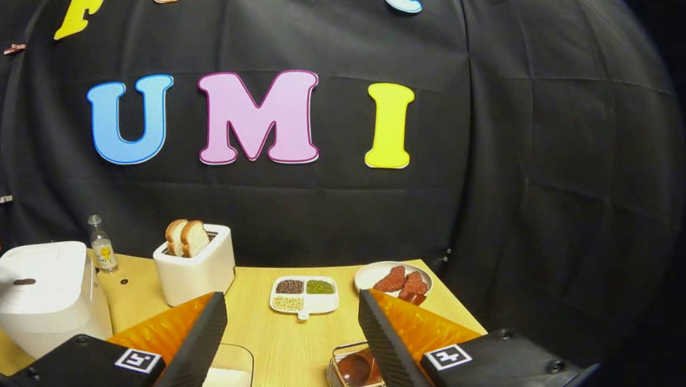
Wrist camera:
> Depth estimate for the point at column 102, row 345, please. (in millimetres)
about 51 mm
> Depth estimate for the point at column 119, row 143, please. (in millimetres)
about 603 mm
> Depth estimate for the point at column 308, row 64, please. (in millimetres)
about 737 mm
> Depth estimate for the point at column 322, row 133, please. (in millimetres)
about 803 mm
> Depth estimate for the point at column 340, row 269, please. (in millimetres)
about 744 mm
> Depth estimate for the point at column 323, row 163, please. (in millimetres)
about 826 mm
